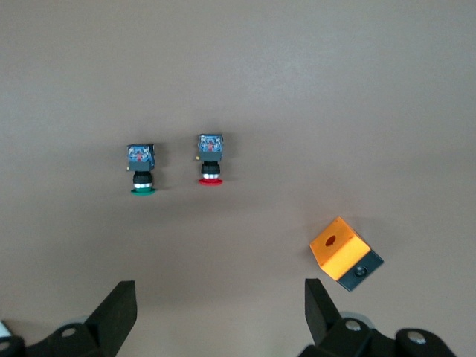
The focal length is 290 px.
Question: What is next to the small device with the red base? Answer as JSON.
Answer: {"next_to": "a similar small device with a teal base"}

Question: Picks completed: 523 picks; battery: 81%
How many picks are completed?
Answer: 523 picks

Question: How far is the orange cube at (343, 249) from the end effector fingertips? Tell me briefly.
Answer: Approximately 30.3 centimetres.

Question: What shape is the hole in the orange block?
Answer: Round

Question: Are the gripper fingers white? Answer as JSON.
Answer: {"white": false, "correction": "the gripper fingers are black"}

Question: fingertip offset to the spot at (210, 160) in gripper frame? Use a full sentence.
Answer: 3.0 centimetres left, 5.7 centimetres up and 27.5 centimetres forward to get there.

